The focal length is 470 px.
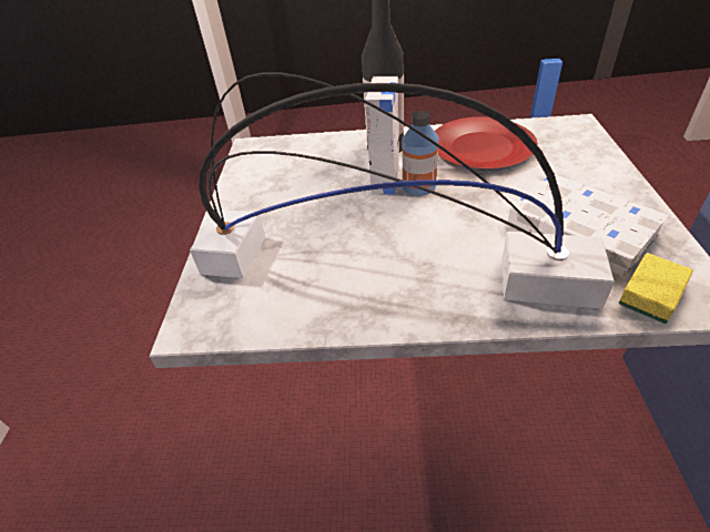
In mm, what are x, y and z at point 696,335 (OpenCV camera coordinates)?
(428, 87, 586)

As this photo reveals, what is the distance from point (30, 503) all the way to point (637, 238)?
5.739ft

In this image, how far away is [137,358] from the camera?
178.9 cm

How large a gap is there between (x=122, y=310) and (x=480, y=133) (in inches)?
65.81

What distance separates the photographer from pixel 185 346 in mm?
625

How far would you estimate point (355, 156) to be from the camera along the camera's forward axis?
3.128ft

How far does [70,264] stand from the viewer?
223.6 centimetres

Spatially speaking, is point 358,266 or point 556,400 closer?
point 358,266

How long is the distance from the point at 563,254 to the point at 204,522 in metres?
1.258

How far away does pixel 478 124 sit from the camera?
991mm

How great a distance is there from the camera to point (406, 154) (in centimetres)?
79.3

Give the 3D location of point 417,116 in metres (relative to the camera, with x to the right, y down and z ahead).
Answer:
(0.102, -0.243, 0.760)

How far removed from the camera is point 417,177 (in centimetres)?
81.1

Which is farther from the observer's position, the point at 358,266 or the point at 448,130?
the point at 448,130

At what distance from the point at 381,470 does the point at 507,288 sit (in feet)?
3.237

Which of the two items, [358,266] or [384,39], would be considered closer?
[358,266]

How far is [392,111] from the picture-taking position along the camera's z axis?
73.7 cm
